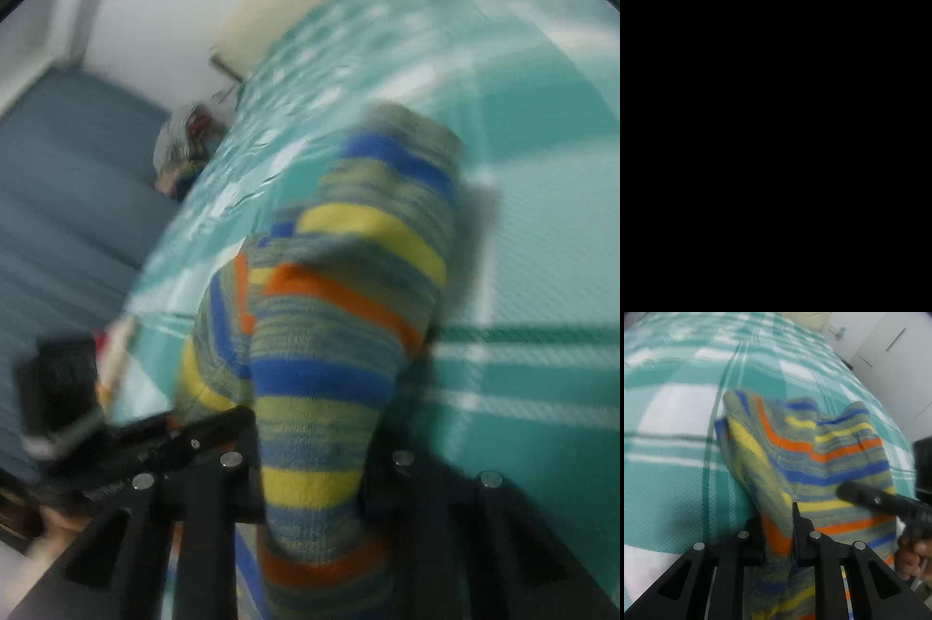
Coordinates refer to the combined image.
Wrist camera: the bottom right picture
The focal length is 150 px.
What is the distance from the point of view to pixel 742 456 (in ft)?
0.331

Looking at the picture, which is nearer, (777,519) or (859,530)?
(777,519)

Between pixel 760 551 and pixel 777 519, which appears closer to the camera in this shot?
pixel 760 551

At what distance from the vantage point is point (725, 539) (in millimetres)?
84

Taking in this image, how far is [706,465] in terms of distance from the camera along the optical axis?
10.3 centimetres

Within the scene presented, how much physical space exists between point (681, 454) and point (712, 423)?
0.041 metres

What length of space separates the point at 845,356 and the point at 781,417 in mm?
1939

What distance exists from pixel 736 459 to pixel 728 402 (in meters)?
0.062

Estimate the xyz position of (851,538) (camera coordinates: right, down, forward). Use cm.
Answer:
(7.0, 6.8, 11.5)

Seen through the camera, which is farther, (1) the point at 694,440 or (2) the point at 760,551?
(1) the point at 694,440

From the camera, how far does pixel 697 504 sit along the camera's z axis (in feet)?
0.288

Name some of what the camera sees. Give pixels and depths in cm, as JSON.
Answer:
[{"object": "bed", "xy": [661, 459], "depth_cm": 8.8}, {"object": "striped knit garment", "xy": [803, 454], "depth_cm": 13.3}]

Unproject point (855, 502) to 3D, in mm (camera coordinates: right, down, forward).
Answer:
(75, 35, 124)

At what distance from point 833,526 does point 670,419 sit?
0.589ft

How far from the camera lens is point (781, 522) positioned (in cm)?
8.5

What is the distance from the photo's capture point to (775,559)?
80 millimetres

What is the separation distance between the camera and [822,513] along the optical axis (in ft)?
0.389

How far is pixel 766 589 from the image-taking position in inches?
2.90
